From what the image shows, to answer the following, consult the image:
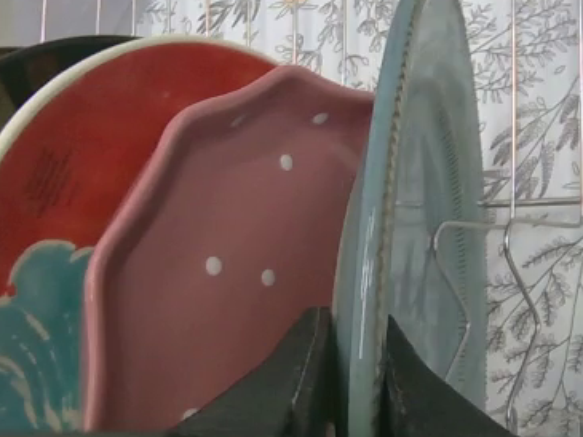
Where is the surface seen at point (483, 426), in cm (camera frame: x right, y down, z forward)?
(2.5, 2.7, 7.8)

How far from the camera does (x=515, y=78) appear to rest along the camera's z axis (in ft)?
1.006

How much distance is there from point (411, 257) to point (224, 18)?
0.810 feet

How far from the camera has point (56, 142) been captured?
18.6cm

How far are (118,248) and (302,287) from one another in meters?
0.086

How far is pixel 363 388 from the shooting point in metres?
0.108

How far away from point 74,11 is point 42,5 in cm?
3.1

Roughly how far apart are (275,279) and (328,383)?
117 millimetres

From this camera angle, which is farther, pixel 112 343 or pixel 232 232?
pixel 232 232

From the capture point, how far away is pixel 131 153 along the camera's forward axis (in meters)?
0.212

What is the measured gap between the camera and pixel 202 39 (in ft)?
0.729

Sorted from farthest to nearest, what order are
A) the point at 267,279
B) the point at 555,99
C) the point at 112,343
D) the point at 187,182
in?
the point at 555,99, the point at 267,279, the point at 187,182, the point at 112,343

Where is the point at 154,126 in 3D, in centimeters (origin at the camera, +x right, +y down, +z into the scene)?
(-4.6, -3.1, 21.8)

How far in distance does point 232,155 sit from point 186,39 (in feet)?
0.136

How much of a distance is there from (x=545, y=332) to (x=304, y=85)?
0.169 m

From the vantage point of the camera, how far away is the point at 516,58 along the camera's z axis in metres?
0.307

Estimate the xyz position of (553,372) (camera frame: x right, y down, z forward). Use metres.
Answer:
(0.126, 0.074, 0.288)

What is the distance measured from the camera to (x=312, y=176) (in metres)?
0.251

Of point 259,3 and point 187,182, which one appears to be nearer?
point 187,182

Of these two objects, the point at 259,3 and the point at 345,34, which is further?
the point at 259,3

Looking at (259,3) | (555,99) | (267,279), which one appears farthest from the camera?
(259,3)

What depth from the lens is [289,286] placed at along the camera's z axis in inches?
9.32

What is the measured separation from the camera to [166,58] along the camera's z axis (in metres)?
0.213
